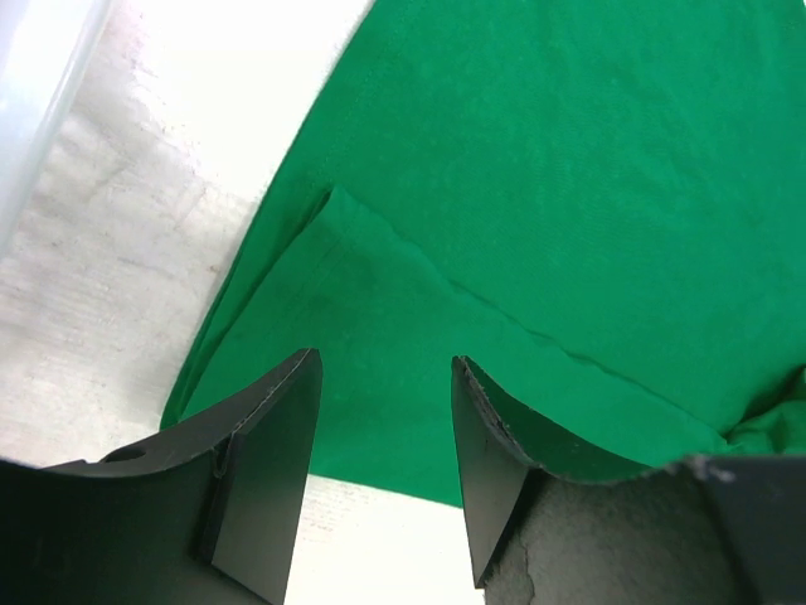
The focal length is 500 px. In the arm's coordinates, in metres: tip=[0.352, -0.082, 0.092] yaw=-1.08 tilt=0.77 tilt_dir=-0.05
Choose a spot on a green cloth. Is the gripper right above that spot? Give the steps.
Green cloth: pixel (561, 185)
Going straight down, the gripper lands at: (314, 310)
Gap right in the image ≈ 0.132 m
Gap up in the image ≈ 0.053 m
Image right, in the arm's axes = (cos(yaw), sin(yaw)) = (cos(-1.08), sin(-1.08)) = (0.471, -0.882)
Image up, in the arm's axes = (-sin(yaw), cos(yaw)) = (0.882, 0.471)
Move = gap right * image right + gap up * image up = 0.132 * (0.471, -0.882) + 0.053 * (0.882, 0.471) = (0.109, -0.091) m
Goal = tip + move = (0.352, -0.082) + (0.109, -0.091) = (0.461, -0.173) m
Distance to move = sqrt(0.109^2 + (-0.091)^2) = 0.142 m
Lined up (within 0.02 m)? 0.142 >= 0.02, so no
